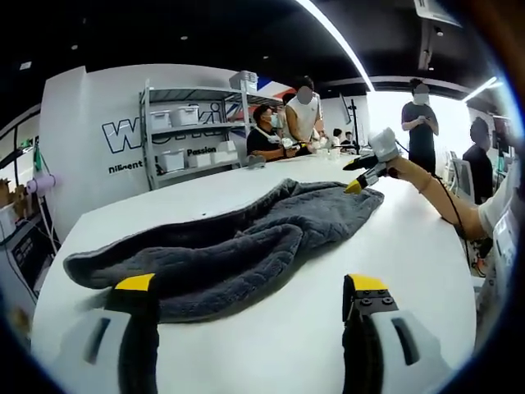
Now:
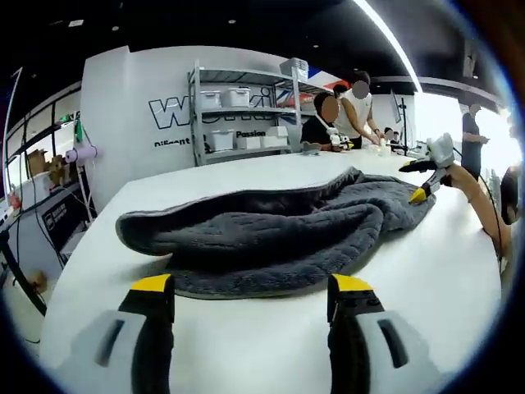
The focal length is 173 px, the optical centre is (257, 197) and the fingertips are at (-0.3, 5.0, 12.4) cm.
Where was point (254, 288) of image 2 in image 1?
[166, 315]
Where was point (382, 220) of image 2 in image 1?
[300, 239]
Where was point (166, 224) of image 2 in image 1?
[101, 262]
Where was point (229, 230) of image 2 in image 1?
[145, 265]
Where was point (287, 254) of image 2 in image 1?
[196, 284]
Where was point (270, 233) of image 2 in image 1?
[174, 267]
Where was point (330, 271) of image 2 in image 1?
[231, 299]
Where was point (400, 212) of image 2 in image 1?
[325, 226]
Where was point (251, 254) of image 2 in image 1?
[163, 285]
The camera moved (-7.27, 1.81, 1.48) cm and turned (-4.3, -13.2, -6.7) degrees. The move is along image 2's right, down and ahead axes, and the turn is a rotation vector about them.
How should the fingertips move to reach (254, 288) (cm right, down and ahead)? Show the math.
Match in image 1: (166, 315)
Lens distortion: too large to triangulate
Depth ~ 14.5 cm
Right of the camera ~ -0.2 cm
Down from the camera ~ 8.4 cm
Offset = (right, down, depth) - fingertips = (-0.2, 8.4, 14.5) - (-0.3, 5.0, 12.4) = (0.1, 3.4, 2.1) cm
Is that point where the fingertips would close? no
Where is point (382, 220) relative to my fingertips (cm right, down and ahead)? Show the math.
Match in image 1: (300, 239)
Lens distortion: too large to triangulate
Depth ~ 19.0 cm
Right of the camera ~ 17.2 cm
Down from the camera ~ 3.1 cm
Offset = (right, down, depth) - fingertips = (17.2, 3.1, 19.0) - (-0.3, 5.0, 12.4) = (17.5, -1.9, 6.6) cm
Is that point where the fingertips would close? no
